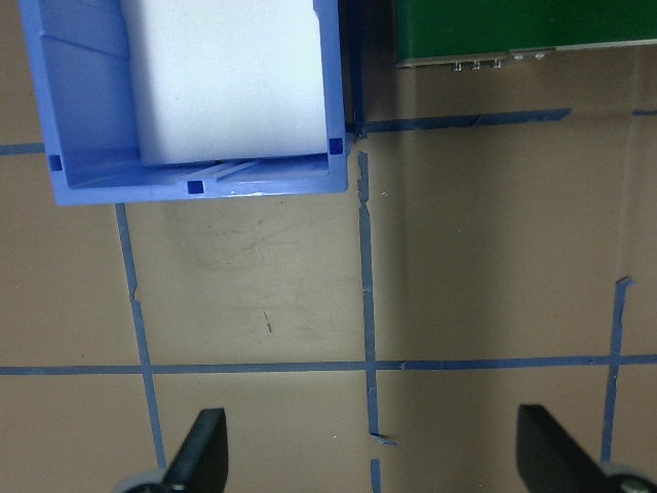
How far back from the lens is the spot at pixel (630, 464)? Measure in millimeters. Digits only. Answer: 451
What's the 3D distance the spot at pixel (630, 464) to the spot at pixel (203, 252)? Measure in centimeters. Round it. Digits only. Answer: 45
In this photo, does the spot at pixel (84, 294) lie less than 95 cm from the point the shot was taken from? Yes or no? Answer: Yes
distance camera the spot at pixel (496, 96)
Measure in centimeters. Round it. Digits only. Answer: 38
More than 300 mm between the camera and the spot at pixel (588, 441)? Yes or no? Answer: Yes
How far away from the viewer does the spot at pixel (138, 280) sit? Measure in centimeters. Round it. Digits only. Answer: 45
